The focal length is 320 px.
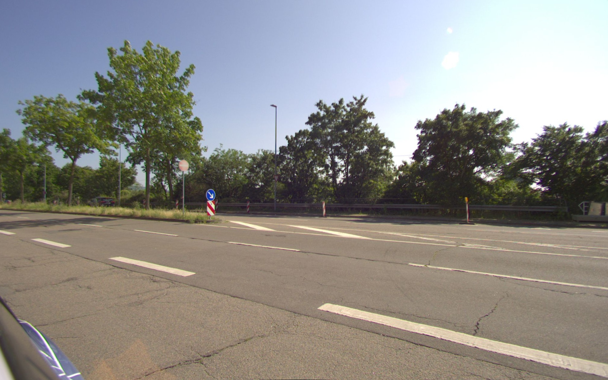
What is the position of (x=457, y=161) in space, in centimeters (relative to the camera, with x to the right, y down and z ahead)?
(1143, -194, 2284)

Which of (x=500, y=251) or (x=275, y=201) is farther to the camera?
(x=275, y=201)

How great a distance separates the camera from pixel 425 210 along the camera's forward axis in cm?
2380

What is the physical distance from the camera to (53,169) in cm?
7205

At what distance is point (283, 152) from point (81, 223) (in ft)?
66.4

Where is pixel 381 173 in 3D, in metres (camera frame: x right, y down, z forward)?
(6.93, -1.29, 26.59)

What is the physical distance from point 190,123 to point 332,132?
1252 cm

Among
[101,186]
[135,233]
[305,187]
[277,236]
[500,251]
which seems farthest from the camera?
[101,186]

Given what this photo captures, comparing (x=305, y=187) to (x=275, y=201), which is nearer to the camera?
(x=305, y=187)

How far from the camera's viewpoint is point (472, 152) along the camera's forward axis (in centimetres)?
2238

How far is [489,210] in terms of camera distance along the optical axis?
21069 mm

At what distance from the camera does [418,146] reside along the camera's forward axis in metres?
24.2

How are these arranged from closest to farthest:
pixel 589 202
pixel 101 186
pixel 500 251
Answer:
1. pixel 500 251
2. pixel 589 202
3. pixel 101 186

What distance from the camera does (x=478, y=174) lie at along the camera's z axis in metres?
23.8

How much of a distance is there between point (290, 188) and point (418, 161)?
12812mm

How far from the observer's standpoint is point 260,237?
418 inches

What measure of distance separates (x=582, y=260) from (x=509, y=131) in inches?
783

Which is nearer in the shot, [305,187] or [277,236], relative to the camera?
[277,236]

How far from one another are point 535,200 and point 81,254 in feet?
77.2

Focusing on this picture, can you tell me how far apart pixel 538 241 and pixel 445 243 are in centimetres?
295

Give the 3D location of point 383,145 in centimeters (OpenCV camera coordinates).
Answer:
(796, -401, 2985)

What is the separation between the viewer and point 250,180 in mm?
35532

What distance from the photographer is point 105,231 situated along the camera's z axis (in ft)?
42.4
